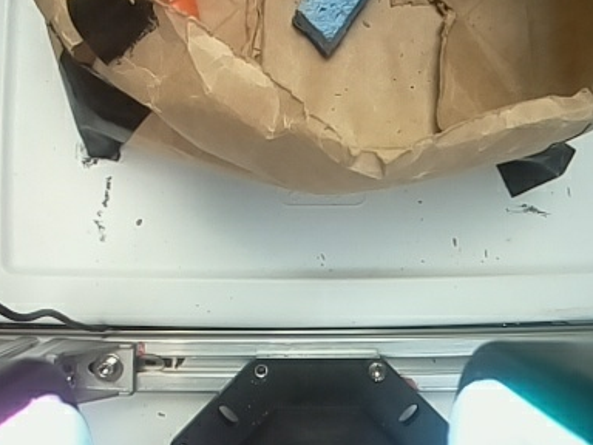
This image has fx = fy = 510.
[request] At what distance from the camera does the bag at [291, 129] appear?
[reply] Around 0.154 metres
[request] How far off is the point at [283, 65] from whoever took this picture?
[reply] Around 0.281 metres
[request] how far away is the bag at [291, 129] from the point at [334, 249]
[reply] Around 0.133 metres
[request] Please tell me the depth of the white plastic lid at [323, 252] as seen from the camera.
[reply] Around 0.278 metres
